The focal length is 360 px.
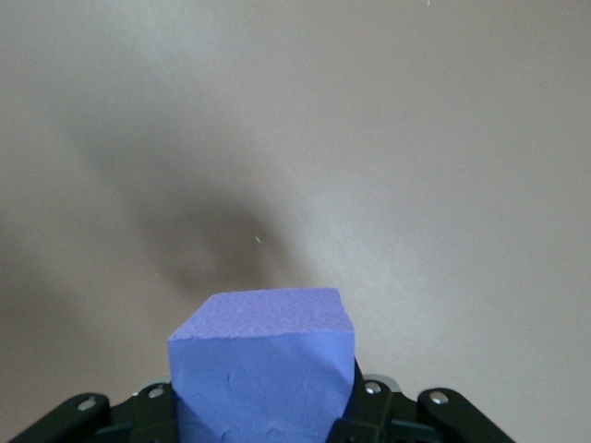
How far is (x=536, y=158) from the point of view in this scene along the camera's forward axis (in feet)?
0.943

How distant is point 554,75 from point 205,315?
1.075ft

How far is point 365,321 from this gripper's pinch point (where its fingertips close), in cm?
13.6

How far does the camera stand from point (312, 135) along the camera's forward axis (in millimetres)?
283

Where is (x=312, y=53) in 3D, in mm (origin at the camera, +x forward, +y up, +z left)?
(283, 135, -12)

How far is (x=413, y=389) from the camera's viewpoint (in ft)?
0.929

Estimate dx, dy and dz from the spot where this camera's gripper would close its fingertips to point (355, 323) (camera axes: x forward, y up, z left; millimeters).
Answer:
(119, -20, -57)

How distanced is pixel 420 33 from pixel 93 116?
26.8 cm

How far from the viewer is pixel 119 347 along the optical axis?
0.908 ft

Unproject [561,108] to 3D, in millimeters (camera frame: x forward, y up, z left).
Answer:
(288, 93, -215)

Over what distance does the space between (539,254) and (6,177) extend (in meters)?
0.427

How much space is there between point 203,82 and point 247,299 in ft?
0.651

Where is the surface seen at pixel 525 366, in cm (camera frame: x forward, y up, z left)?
(28.6, -11.6, -18.4)

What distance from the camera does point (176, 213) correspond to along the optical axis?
0.916 feet

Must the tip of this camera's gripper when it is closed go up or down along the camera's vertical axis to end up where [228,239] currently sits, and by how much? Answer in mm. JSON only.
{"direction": "up", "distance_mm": 47}

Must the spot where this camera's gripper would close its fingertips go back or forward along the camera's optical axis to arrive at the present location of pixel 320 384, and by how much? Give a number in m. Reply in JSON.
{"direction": "back", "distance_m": 0.055}

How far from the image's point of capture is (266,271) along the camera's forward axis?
0.921 ft

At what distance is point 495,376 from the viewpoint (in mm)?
285

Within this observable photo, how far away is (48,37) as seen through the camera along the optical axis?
0.910 ft

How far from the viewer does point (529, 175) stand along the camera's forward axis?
0.287m

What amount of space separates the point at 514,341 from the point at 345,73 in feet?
0.837

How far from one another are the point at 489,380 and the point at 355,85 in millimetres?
261
